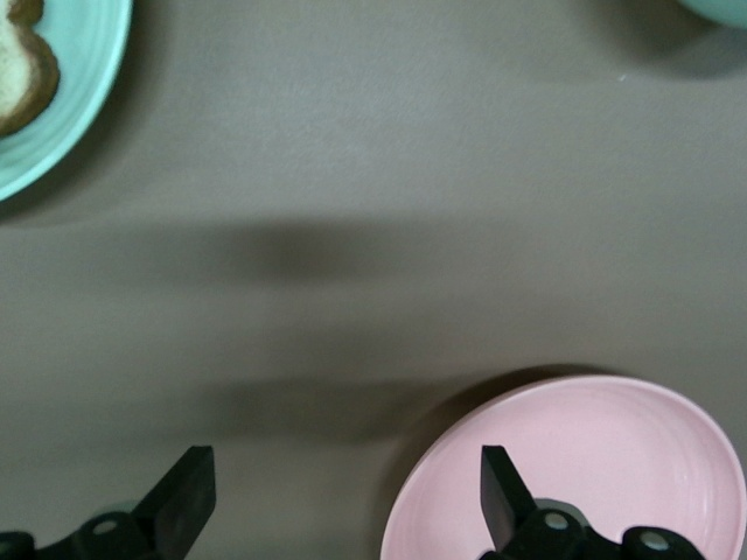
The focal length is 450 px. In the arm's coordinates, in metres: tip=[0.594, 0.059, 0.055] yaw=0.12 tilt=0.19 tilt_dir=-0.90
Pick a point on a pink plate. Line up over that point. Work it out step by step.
Pink plate: pixel (584, 474)
Going straight down, the gripper lands at: (343, 379)
Gap right in the picture ≈ 0.131 m
Gap up in the picture ≈ -0.066 m
Picture right, in the arm's axes = (cos(yaw), sin(yaw)) = (cos(0.12), sin(0.12)) = (0.993, 0.120)
Picture up, in the arm's axes = (-sin(yaw), cos(yaw)) = (-0.120, 0.993)
Move = gap right × picture right + gap up × picture up = 0.131 × (0.993, 0.120) + (-0.066) × (-0.120, 0.993) = (0.138, -0.050) m
New position = tip + move = (0.594, 0.059) + (0.138, -0.050) = (0.732, 0.009) m
Length of the move = √(0.138² + (-0.050)²) = 0.147 m
Lined up already (within 0.02 m)? 0.147 ≥ 0.02, so no
